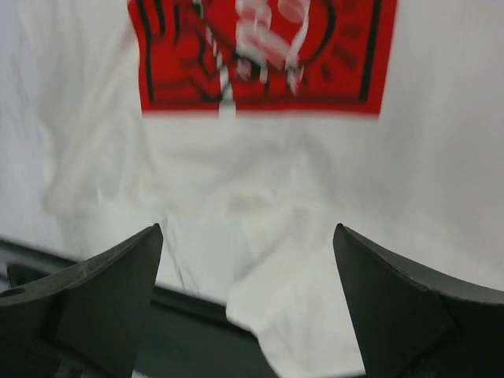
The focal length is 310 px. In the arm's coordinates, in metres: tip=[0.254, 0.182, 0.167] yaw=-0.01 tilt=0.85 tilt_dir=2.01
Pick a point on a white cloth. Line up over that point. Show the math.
White cloth: at (412, 177)
Spot straight below the gripper: (320, 193)
Offset right in the image ≈ 0.076 m
Offset up in the image ≈ 0.018 m
Image right, in the arm's axes = (cos(yaw), sin(yaw)) = (cos(-0.01), sin(-0.01)) = (1.000, -0.010)
Image up, in the arm's axes = (-sin(yaw), cos(yaw)) = (0.010, 1.000)
Move = offset right · image right + offset up · image up = 0.076 · (1.000, -0.010) + 0.018 · (0.010, 1.000) = (0.076, 0.017) m
Goal = tip + move = (0.254, 0.182) + (0.076, 0.017) = (0.330, 0.199) m
Length of the move = √(0.076² + 0.017²) = 0.078 m
Lined up before the move (within 0.02 m)? 0.078 ≥ 0.02, so no
